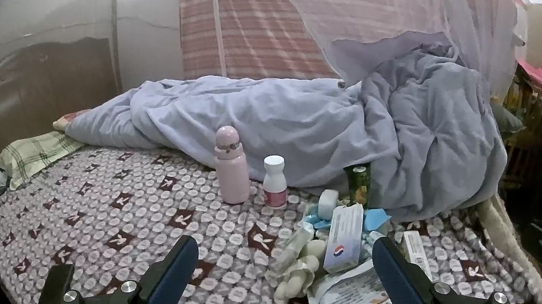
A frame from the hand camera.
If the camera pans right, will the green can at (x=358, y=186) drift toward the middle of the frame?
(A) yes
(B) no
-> (A)
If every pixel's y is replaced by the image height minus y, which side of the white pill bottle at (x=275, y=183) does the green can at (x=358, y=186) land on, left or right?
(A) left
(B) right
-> (B)
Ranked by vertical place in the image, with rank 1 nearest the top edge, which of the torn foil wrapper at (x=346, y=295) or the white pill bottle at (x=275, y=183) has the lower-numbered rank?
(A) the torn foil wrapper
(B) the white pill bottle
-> (B)
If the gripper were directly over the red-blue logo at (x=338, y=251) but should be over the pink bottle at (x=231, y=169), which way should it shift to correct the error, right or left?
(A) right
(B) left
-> (B)
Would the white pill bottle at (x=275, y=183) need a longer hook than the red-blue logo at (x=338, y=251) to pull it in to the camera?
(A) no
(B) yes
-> (B)
